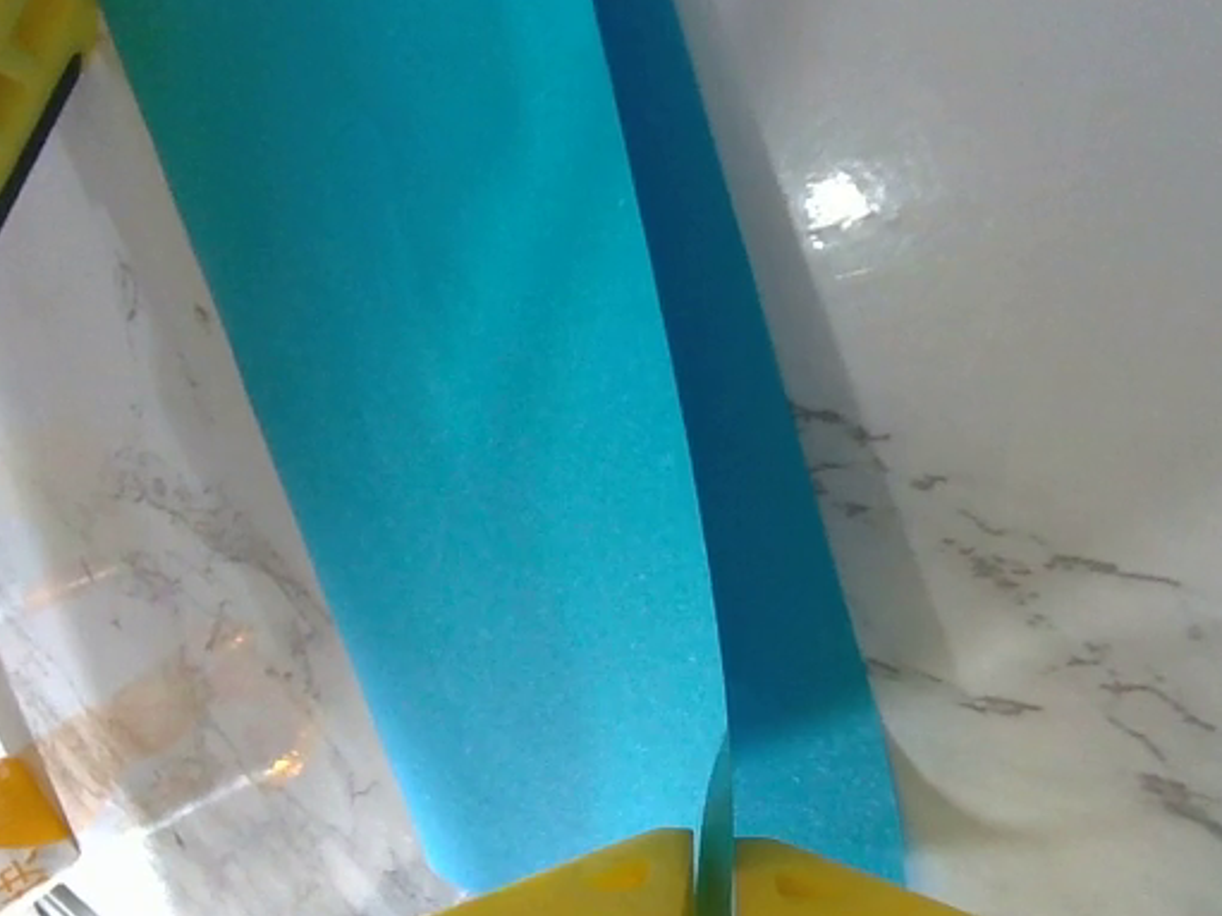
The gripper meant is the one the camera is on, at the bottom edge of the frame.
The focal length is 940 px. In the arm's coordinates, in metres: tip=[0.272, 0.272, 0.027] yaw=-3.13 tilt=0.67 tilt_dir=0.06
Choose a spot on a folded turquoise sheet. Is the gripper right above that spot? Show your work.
Folded turquoise sheet: pixel (469, 367)
Where the gripper would land: (781, 813)
Gap right in the image ≈ -0.046 m
Gap up in the image ≈ 0.042 m
Image right, in the arm's axes = (cos(yaw), sin(yaw)) = (cos(-3.13), sin(-3.13)) = (-1.000, -0.012)
Image up, in the arm's axes = (-sin(yaw), cos(yaw)) = (0.012, -1.000)
Move = gap right · image right + gap up · image up = -0.046 · (-1.000, -0.012) + 0.042 · (0.012, -1.000) = (0.047, -0.041) m
New position = tip + move = (0.272, 0.272) + (0.047, -0.041) = (0.319, 0.231) m
Length of the move = √(0.047² + (-0.041)²) = 0.062 m
Lined up (within 0.02 m)? 0.062 ≥ 0.02, so no
